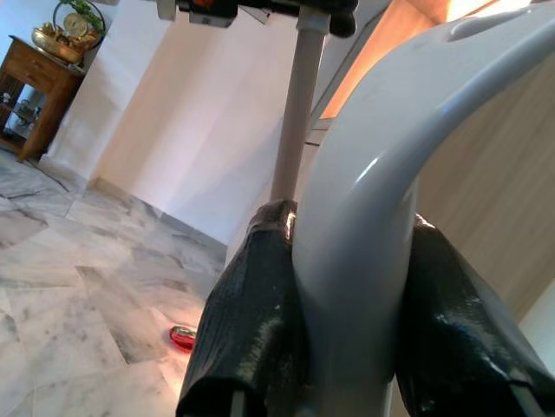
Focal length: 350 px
> Depth reading at the spot at (458, 200)? [mm]
Relative to the camera, the spot at (458, 200) sits at a depth of 808 millimetres.
> please estimate depth for the spot at (470, 207)
[mm]
Measured from the camera, the spot at (470, 207) is 813 millimetres away.
> For this image, determine the depth of the spot at (532, 187). [mm]
Along the camera's viewing axis, the spot at (532, 187) is 809 millimetres out.
> Guess how far the spot at (509, 214) is from the lens. [mm]
From where the picture was taken, the spot at (509, 214) is about 819 millimetres away.
> Report the point-to-point distance between the spot at (458, 200) and the spot at (532, 187). [mm]
The estimated distance from the spot at (532, 187) to the spot at (458, 200) is 180 millimetres.
> Which of the spot at (476, 199) and the spot at (12, 392) is at the front, depth-wise?
Weighing the spot at (476, 199) against the spot at (12, 392) for camera distance, the nearer is the spot at (476, 199).
